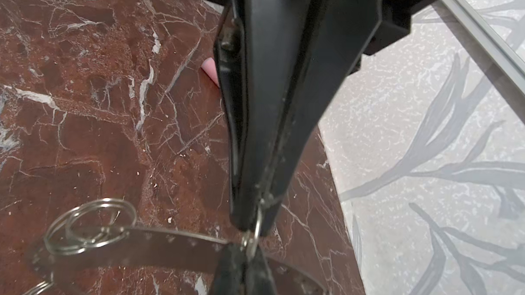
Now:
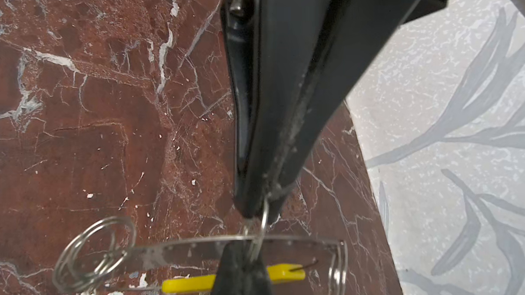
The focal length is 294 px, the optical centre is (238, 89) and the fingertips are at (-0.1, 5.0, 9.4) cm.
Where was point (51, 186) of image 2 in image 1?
[24, 227]
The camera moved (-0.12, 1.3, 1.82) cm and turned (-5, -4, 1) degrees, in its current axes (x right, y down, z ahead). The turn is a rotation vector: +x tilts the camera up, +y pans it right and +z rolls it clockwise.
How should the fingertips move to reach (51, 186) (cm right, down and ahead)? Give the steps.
In image 1: (24, 227)
Lens distortion: small, but non-square pixels can throw off triangulation
Depth ≈ 25.9 cm
Right of the camera ≈ -16.4 cm
Down from the camera ≈ 8.0 cm
From the fingertips = (right, down, depth) - fingertips = (-16.4, 8.0, 25.9) - (-0.1, 5.0, 9.4) = (-16.3, 3.0, 16.5) cm
Between the fingers? no
